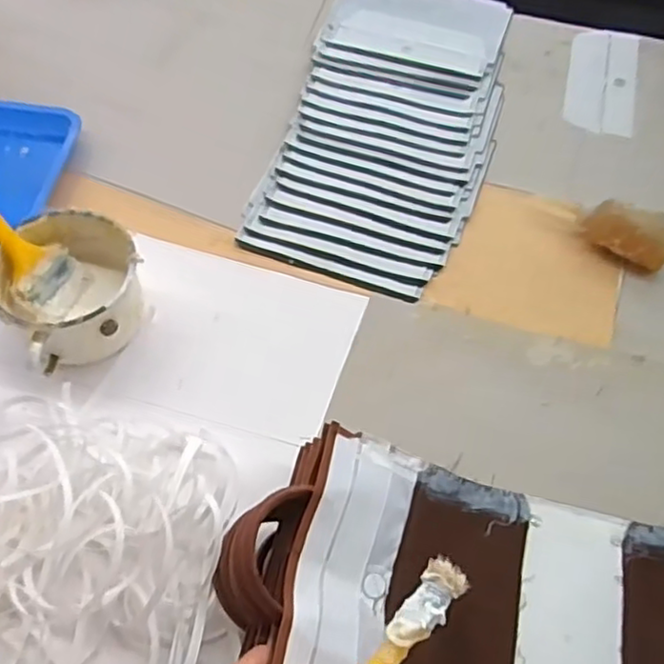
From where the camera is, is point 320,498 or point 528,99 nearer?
point 320,498

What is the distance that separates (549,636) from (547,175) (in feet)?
1.93

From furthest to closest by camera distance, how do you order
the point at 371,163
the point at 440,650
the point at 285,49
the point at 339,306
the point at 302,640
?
the point at 285,49, the point at 371,163, the point at 339,306, the point at 440,650, the point at 302,640

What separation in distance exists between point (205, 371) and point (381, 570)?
0.29m

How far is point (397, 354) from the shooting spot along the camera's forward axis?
741 millimetres

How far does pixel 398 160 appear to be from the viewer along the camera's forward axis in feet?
2.95

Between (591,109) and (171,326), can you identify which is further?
(591,109)

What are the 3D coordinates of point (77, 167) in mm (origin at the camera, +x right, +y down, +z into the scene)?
(-326, -210, 856)

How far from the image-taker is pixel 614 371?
73.6 centimetres

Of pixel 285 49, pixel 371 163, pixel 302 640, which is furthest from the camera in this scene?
pixel 285 49

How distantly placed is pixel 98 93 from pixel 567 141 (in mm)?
662

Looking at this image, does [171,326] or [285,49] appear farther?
[285,49]

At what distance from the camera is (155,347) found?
2.366ft

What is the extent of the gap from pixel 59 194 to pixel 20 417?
0.29m

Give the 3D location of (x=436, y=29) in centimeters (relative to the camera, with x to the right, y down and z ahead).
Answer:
(16.1, -46.3, 104.9)

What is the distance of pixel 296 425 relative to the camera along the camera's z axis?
2.248 feet

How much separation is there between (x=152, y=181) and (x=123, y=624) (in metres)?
0.54

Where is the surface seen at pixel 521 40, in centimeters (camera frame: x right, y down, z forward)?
(29.1, -44.6, 104.8)

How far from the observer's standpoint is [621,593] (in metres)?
0.58

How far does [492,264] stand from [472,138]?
8.20 inches

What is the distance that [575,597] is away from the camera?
57.6 cm

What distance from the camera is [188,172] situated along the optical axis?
0.88 meters

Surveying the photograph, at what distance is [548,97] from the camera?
0.98 meters
